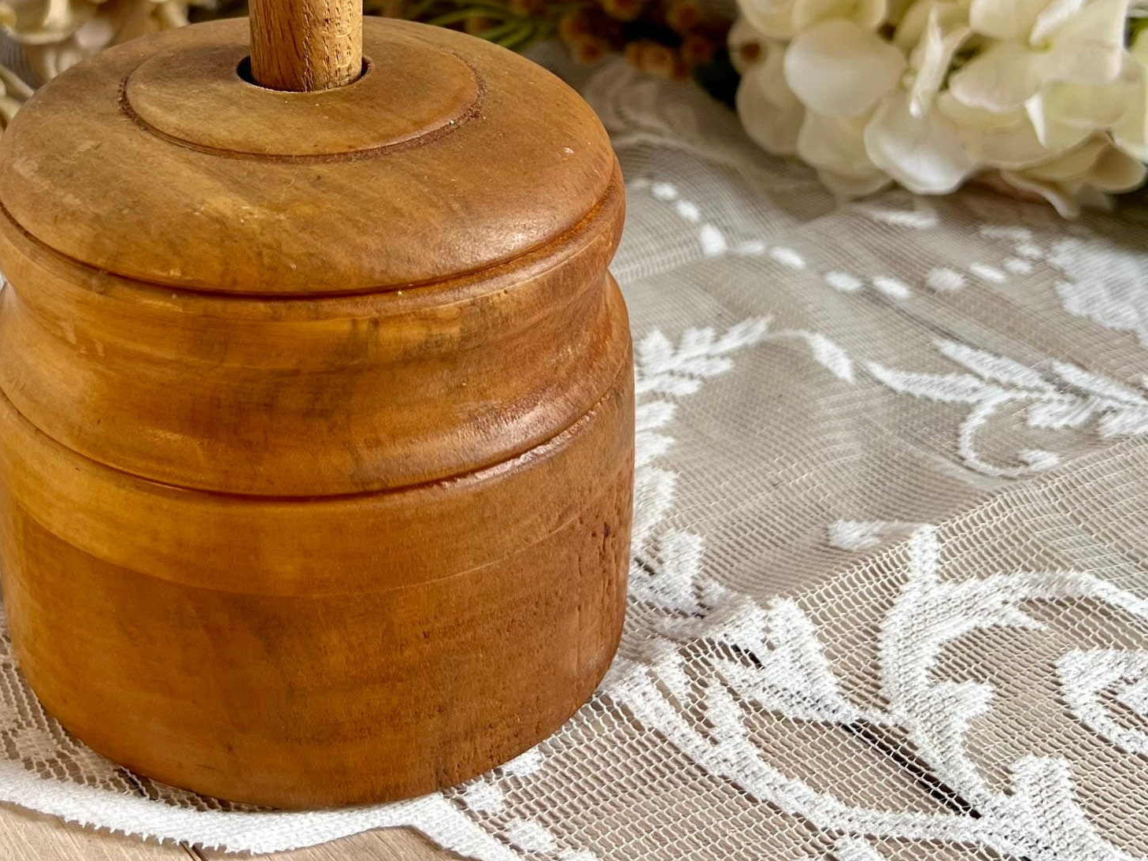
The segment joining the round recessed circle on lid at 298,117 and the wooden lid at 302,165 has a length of 17 mm.
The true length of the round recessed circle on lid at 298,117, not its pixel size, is 61 mm.
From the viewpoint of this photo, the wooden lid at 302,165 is 431 mm away.
